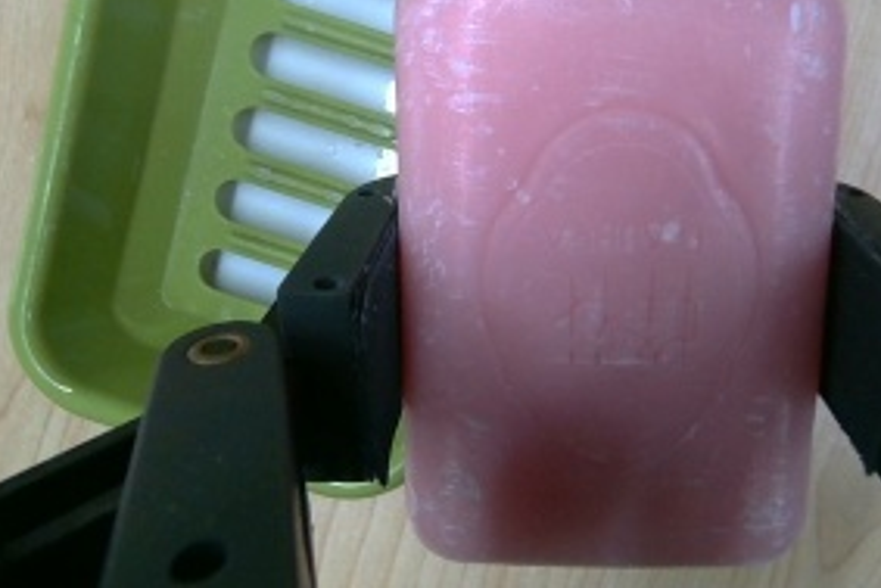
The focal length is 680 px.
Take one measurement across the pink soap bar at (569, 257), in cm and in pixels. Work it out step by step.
True size ≈ 4.3 cm
Edge pixels: (401, 254), (825, 264)
Apparent size = √((825 - 401)² + (264 - 254)²) = 424 px
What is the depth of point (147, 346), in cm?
14.1
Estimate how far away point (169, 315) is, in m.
0.146
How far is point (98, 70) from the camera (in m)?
0.125
